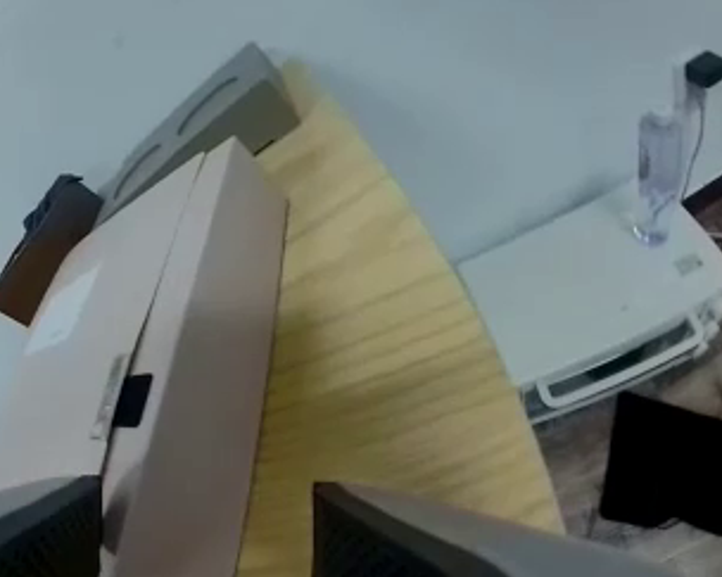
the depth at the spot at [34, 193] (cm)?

about 39.8 cm

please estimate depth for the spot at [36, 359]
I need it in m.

about 0.116 m

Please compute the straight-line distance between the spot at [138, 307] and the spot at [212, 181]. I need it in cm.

about 7.6 cm

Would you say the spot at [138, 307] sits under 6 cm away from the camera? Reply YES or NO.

NO

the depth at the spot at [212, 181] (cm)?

about 15.8 cm

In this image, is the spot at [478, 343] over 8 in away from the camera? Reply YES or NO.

NO

